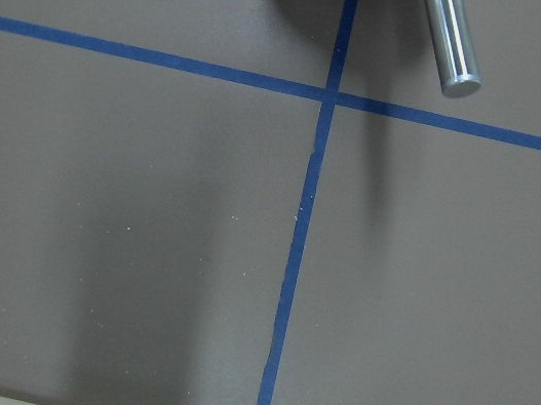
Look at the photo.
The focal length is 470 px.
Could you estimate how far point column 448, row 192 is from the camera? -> approx. 14.2 inches
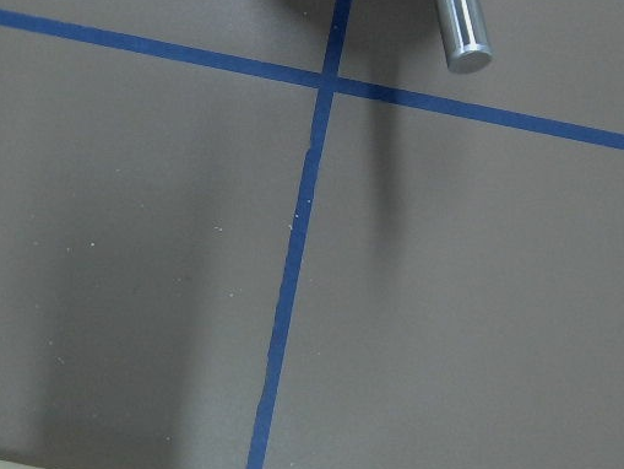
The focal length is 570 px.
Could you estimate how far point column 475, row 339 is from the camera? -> approx. 14.5 inches
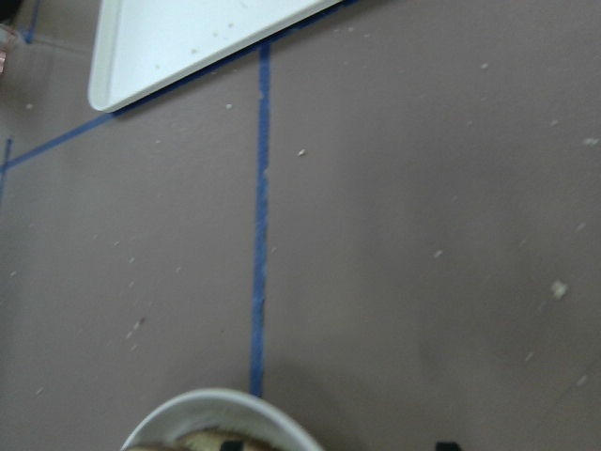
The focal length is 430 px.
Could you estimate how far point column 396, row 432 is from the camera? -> approx. 8.2 inches
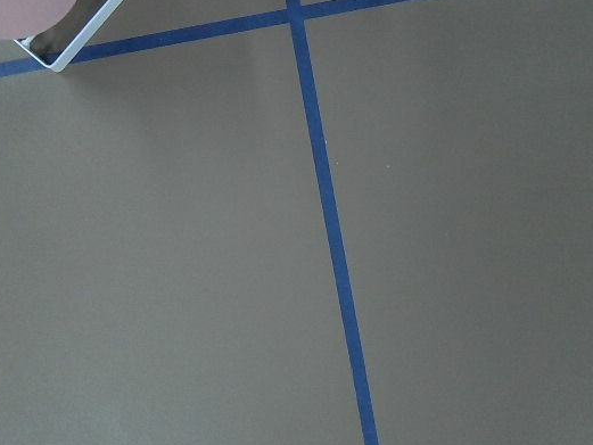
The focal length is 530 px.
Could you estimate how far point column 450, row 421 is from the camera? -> approx. 15.1 inches
